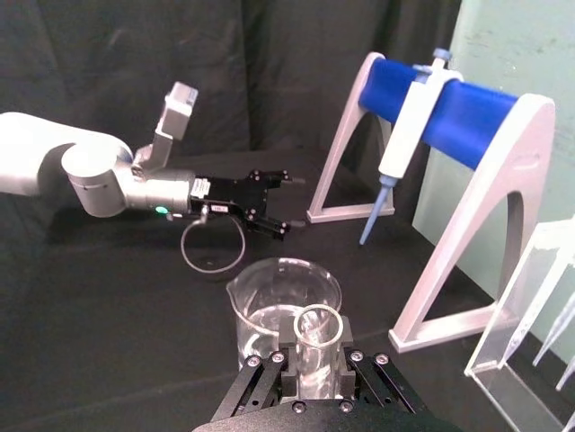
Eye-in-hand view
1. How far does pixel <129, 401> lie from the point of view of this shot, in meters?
approximately 0.339 m
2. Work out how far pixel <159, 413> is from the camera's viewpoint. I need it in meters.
approximately 0.331 m
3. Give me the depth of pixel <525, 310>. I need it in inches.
approximately 12.6 in
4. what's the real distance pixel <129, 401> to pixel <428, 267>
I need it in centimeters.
approximately 32.6 cm
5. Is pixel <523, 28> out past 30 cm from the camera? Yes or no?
yes
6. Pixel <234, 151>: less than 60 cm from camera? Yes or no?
no
